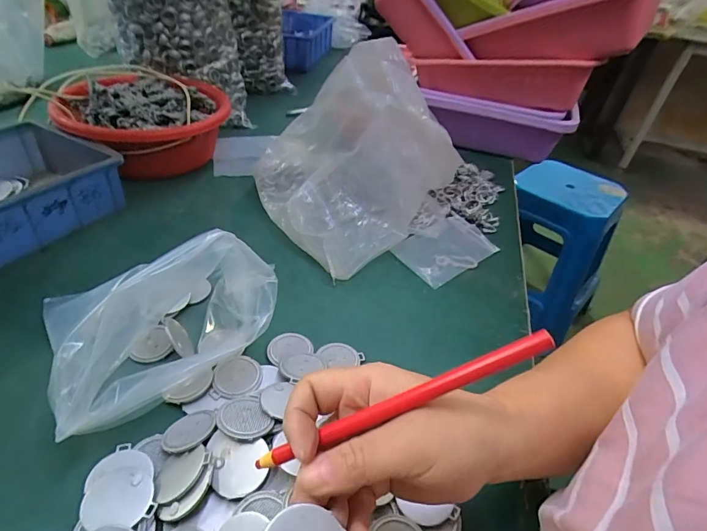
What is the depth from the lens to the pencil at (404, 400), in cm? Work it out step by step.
Opposite edges: (257, 467), (550, 338)
True span parallel to the image plane ≈ 15.9 cm
Span in the image = √((550 - 257)² + (467 - 338)²) = 320 px
Focal length ≈ 420 px
Depth = focal length × true span / span in the image = 420 × 15.9 / 320 = 20.9 cm
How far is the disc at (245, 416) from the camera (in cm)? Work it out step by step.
Opposite edges: (216, 420), (274, 420)
True span parallel to the image plane ≈ 4.2 cm
Span in the image = 274 - 216 = 58 px
Depth = focal length × true span / span in the image = 420 × 4.2 / 58 = 30.4 cm
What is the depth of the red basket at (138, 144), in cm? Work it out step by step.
Opposite edges: (47, 105), (228, 117)
True span parallel to the image plane ≈ 26.4 cm
Span in the image = √((228 - 47)² + (117 - 105)²) = 181 px
Depth = focal length × true span / span in the image = 420 × 26.4 / 181 = 61.3 cm
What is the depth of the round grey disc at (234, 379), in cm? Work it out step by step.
Opposite edges: (213, 377), (262, 377)
True span parallel to the image plane ≈ 4.1 cm
Span in the image = 262 - 213 = 49 px
Depth = focal length × true span / span in the image = 420 × 4.1 / 49 = 35.1 cm
